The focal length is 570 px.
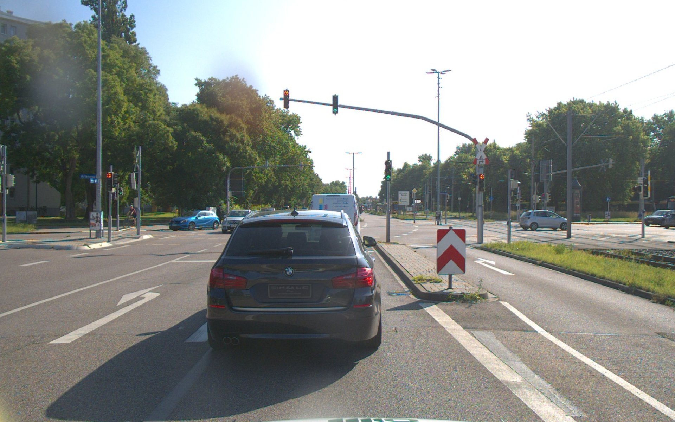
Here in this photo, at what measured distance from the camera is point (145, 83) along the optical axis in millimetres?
53563

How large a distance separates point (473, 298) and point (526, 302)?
0.91m

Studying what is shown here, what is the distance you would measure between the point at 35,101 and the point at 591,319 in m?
48.1

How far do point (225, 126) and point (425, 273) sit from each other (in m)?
49.5

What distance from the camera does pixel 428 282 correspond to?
34.8ft

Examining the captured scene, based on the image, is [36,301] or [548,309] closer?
[548,309]

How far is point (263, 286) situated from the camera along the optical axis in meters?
5.03

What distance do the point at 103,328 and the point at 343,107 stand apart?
20.7 metres

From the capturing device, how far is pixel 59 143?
204 feet

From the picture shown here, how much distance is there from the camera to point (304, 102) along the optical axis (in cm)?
2687

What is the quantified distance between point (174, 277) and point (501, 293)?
23.1ft

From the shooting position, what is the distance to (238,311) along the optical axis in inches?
206

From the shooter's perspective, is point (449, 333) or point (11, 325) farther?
point (11, 325)

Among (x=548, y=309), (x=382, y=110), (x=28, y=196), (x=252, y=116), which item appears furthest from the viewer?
(x=28, y=196)

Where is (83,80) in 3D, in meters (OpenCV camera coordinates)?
(-22.25, -10.37, 48.62)

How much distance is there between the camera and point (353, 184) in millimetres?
78194

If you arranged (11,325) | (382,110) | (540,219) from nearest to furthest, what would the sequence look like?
(11,325)
(382,110)
(540,219)

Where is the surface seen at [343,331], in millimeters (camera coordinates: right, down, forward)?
(4, 1064, 5113)

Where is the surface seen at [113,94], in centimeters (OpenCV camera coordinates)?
(-1867, -878, 4618)

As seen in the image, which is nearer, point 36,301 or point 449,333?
point 449,333

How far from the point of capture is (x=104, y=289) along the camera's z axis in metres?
10.9

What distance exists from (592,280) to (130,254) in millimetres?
14936

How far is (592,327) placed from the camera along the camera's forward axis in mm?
7647
